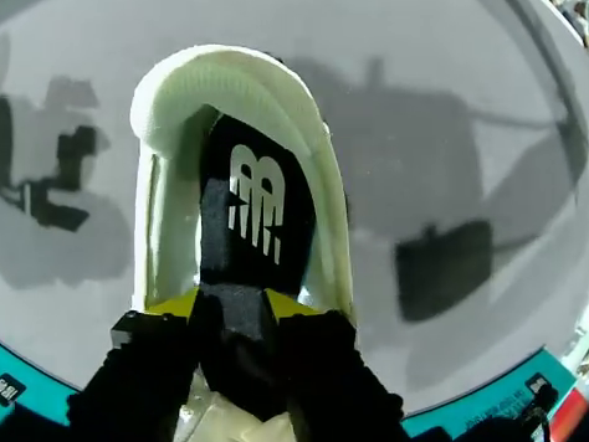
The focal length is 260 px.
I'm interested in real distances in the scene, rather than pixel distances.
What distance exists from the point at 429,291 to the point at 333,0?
9.67 inches

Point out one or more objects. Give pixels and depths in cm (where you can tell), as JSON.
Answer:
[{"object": "black insole", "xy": [254, 198], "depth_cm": 13.0}, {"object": "shoe", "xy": [230, 66]}]

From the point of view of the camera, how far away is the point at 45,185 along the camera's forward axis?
0.15 metres

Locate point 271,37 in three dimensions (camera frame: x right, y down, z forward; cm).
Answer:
(-1.1, -12.6, 15.1)

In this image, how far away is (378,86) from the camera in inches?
6.48

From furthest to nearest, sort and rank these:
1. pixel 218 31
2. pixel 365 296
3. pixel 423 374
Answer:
1. pixel 423 374
2. pixel 365 296
3. pixel 218 31

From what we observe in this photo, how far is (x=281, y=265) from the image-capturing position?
0.13m

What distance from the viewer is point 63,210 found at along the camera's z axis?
15.8 cm

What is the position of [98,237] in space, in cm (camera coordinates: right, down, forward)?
(-15.2, 1.7, 16.6)

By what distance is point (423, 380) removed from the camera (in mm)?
229

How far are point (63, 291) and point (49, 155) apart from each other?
13.0 cm

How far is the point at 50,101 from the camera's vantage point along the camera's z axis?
0.446 ft

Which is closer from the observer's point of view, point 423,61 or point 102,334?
point 423,61

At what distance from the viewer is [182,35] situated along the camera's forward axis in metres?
0.14

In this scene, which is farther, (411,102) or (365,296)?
(365,296)

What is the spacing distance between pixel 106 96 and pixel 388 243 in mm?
242

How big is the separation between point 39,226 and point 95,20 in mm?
200

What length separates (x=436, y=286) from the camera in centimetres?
20.1
